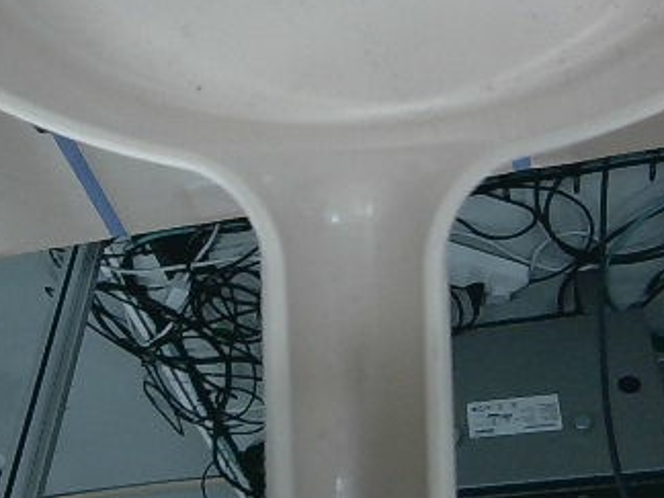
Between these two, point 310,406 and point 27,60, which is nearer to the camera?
point 310,406

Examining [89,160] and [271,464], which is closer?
[271,464]

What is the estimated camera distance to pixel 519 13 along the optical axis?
0.21 meters

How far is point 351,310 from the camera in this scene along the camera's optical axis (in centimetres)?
14.5

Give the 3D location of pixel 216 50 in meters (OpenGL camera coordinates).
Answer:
(-0.026, 0.044, -0.211)

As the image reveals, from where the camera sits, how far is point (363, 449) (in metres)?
0.14

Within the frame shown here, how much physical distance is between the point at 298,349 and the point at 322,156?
0.111 ft

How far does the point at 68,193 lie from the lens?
617 mm

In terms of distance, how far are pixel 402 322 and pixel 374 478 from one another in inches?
0.92

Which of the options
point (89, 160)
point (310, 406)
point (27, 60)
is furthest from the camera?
point (89, 160)

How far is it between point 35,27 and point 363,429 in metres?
0.12

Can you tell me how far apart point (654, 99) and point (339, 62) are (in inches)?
2.97

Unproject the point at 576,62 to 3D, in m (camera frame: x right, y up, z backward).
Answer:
(0.051, 0.039, -0.201)

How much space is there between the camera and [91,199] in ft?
2.03

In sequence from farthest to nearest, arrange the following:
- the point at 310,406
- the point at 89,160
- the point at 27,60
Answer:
the point at 89,160 > the point at 27,60 > the point at 310,406

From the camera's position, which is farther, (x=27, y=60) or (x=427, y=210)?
(x=27, y=60)

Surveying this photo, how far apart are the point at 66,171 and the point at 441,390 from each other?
0.50 meters

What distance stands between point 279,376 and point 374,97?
86mm

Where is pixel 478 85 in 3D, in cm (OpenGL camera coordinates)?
(3.1, 3.5, -20.7)

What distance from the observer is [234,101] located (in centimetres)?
20.9

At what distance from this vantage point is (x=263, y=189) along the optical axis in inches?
5.94

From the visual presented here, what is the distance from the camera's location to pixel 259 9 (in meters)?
0.21

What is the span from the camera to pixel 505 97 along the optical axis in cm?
20.1
